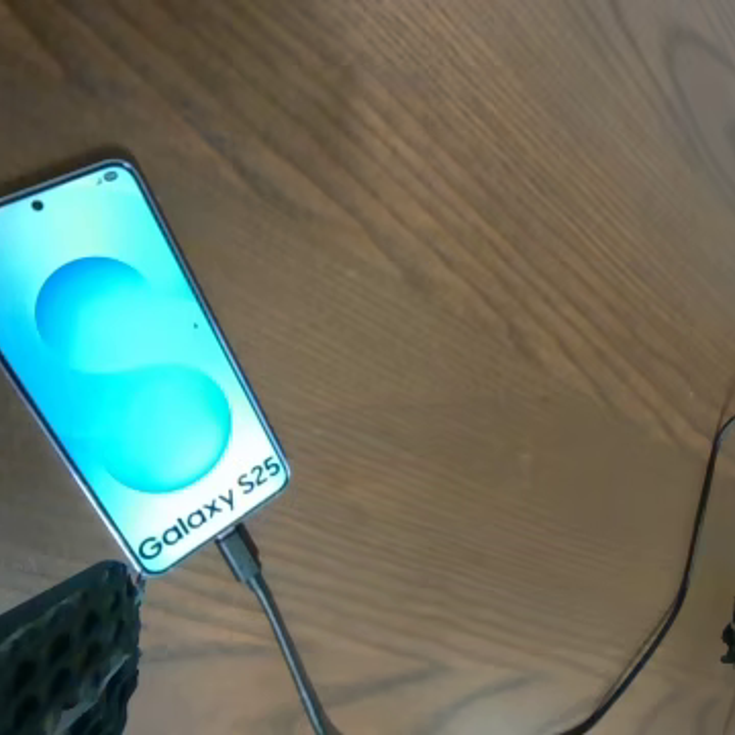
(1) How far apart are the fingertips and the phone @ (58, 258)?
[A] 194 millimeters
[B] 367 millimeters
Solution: [A]
